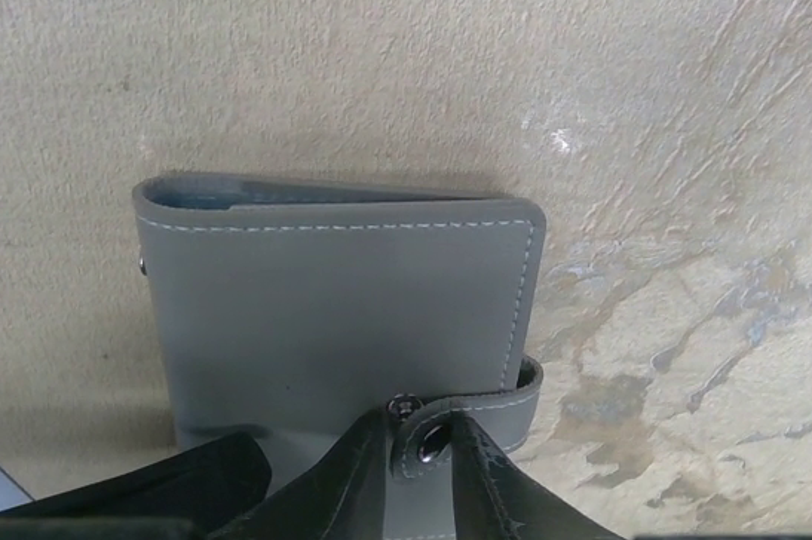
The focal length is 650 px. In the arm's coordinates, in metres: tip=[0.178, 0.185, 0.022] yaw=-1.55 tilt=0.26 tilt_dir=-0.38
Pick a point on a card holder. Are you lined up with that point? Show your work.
Card holder: at (343, 292)
Where the gripper would land: (419, 437)
Offset right in the picture ≈ -0.015 m
Offset up in the picture ≈ 0.037 m
Picture right, in the arm's axes = (cos(yaw), sin(yaw)) = (cos(-1.55), sin(-1.55)) = (0.021, -1.000)
Picture up, in the arm's axes = (-sin(yaw), cos(yaw)) = (1.000, 0.021)
Move = offset right × picture right + offset up × picture up = -0.015 × (0.021, -1.000) + 0.037 × (1.000, 0.021) = (0.037, 0.016) m
Goal = tip + move = (0.178, 0.185) + (0.037, 0.016) = (0.215, 0.201) m
Distance to move = √(0.037² + 0.016²) = 0.040 m
Lined up (within 0.02 m)? 0.040 ≥ 0.02, so no
